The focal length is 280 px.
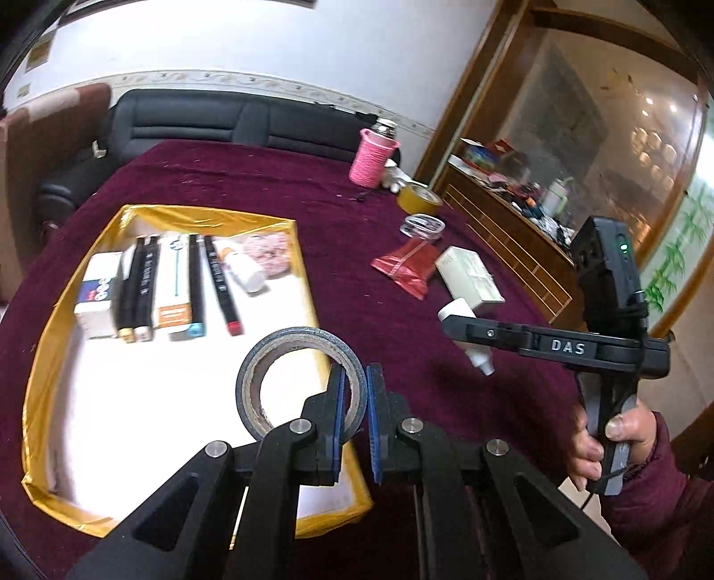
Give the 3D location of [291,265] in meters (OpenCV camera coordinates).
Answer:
(-0.071, -0.038, 0.296)

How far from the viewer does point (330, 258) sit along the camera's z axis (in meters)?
0.37

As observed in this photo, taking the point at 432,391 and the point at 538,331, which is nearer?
the point at 538,331

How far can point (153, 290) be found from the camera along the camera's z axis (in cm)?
19.7

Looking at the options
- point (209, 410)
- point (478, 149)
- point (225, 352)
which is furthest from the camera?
point (478, 149)

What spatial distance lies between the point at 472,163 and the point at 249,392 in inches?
61.09

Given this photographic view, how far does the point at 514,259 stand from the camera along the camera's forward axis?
1073 millimetres

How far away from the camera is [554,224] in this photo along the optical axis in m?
0.95

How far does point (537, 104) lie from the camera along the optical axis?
1058 millimetres

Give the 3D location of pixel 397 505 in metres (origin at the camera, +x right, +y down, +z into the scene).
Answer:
(0.031, 0.156, 0.163)

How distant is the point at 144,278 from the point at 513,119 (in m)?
1.92

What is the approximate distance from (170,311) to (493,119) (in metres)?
1.86

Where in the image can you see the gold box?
(62,327)

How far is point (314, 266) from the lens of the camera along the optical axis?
13.52 inches

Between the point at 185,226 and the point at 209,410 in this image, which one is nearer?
the point at 209,410

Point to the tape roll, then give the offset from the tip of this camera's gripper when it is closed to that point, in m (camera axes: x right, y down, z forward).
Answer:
(298, 382), offset (-0.047, 0.032, 0.082)

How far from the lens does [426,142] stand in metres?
1.82

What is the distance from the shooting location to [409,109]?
5.260 feet

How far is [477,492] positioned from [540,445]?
0.29 meters
